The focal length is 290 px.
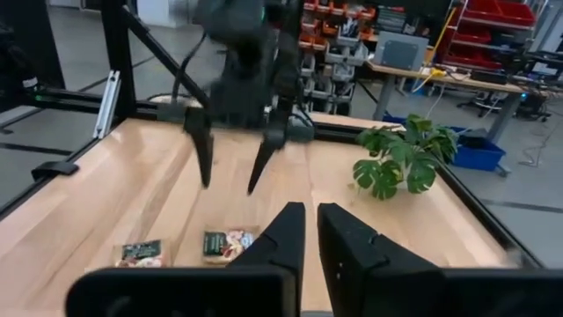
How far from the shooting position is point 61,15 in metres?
4.972

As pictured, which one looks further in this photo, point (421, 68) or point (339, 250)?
point (421, 68)

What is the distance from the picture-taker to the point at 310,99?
2.307m

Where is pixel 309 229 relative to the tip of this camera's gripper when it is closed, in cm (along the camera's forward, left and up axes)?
(31.7, -2.8, -8.6)

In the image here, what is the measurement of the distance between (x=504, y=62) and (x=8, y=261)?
13.825ft

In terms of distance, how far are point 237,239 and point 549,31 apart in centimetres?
531.4

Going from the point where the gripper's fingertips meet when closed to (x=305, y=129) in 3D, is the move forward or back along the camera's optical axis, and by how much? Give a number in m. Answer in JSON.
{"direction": "forward", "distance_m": 0.218}

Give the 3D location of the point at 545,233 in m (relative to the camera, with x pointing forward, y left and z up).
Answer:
(1.869, -1.743, -0.494)

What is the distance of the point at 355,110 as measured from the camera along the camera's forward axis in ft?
10.377

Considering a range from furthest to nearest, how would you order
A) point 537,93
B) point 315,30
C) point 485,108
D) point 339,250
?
point 485,108, point 537,93, point 315,30, point 339,250

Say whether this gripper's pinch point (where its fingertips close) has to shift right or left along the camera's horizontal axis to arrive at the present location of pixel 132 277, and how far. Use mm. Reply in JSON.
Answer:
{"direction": "left", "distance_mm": 29}

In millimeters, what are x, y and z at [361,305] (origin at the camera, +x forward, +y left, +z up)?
(63, -17, -32)

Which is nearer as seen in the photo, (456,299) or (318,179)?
(456,299)

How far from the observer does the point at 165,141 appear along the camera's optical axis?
0.595m

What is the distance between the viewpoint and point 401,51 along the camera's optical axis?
6.785 ft

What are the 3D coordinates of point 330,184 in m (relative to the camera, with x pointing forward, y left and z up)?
(0.540, -0.089, -0.048)

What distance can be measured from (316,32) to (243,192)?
190.5cm

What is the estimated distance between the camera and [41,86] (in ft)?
2.191

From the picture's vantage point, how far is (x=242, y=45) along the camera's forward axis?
0.266 meters

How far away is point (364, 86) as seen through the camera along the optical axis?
360.8 centimetres

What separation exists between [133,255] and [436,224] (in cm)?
45.9

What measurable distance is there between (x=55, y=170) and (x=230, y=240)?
1.041 ft

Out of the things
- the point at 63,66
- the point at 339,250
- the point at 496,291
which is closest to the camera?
the point at 496,291

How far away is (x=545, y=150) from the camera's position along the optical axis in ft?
10.417

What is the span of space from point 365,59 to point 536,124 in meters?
3.372

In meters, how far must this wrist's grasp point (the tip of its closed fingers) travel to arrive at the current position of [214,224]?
0.328

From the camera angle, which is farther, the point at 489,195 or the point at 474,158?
the point at 474,158
